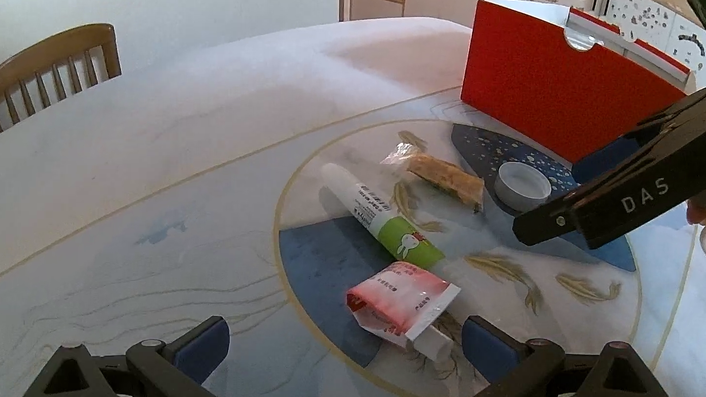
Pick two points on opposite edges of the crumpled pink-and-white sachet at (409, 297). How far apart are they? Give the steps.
Real size ≈ 3.3 cm
Edges: (390, 342), (422, 269)
Apparent size = √((422 - 390)² + (342 - 269)²) = 80 px
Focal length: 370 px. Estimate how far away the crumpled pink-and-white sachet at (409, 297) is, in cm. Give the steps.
Distance from the camera = focal length × real size / apparent size = 370 × 3.3 / 80 = 15.3 cm
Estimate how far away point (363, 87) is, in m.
0.34
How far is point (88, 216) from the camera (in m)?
0.21
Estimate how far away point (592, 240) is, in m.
0.13
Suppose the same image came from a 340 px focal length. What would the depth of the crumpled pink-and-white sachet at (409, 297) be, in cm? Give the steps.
Distance from the camera = focal length × real size / apparent size = 340 × 3.3 / 80 = 14.0 cm
